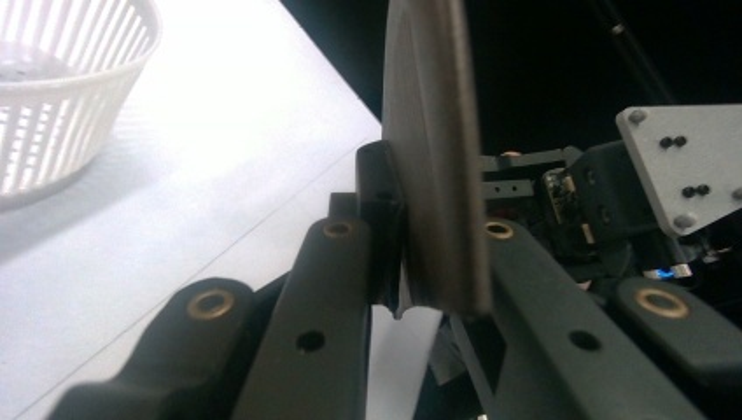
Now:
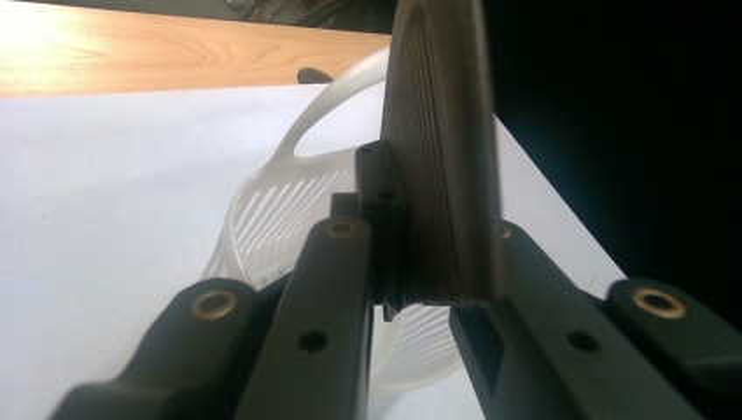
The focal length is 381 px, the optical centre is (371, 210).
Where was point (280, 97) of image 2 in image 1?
out of view
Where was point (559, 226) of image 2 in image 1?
[333, 98]
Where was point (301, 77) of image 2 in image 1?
out of view
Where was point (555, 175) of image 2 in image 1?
[343, 61]
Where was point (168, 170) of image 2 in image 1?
out of view
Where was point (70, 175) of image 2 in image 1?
out of view
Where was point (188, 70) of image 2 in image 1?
out of view
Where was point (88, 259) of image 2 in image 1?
out of view
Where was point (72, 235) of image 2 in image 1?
out of view
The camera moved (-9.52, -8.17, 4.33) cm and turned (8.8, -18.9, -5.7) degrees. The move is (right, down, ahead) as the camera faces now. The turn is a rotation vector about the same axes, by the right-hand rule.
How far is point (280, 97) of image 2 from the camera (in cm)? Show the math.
Match in image 1: out of view, so can't triangulate
Depth by eye ≈ 30.1 cm
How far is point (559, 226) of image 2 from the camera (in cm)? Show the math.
Match in image 1: (333, 98)
Lens distortion: small
With the camera's turn undone = (333, 98) rotated by (-8.8, 18.9, 5.7) degrees = (468, 161)
Disparity in x = 468 - 559 = -91 px
Pixels from centre = 468 - 371 = 97 px
Depth = (focal length × move right - pixels from centre × move ahead) / disparity = (381 × (-9.52) - 97 × 4.33) / (-91) = (-3627.12 - 420.01) / (-91) = -4047.13 / (-91) = 44.5 cm
